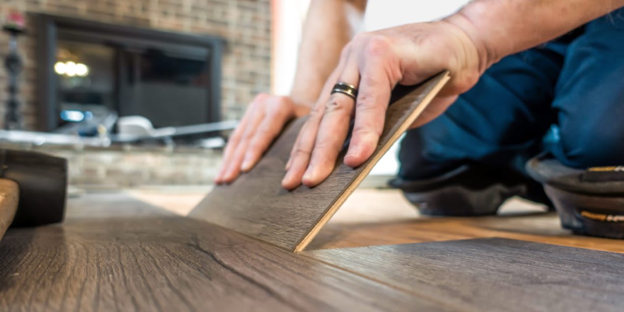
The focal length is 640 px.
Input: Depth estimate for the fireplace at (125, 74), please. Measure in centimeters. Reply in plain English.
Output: Measured from the camera, the fireplace at (125, 74) is 337.6 centimeters away.
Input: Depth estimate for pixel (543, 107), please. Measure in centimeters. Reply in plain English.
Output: Measured from the camera, pixel (543, 107) is 111.5 centimeters away.
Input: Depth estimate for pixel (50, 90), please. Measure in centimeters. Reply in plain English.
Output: Measured from the camera, pixel (50, 90) is 315.0 centimeters away.
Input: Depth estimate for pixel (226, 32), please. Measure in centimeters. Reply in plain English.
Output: Measured from the camera, pixel (226, 32) is 371.2 centimeters away.
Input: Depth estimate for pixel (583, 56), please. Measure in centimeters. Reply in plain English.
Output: Measured from the camera, pixel (583, 56) is 92.3 centimeters away.
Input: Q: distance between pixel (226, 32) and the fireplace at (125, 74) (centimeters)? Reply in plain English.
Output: The segment joining pixel (226, 32) and the fireplace at (125, 74) has a length of 65.6 centimeters.
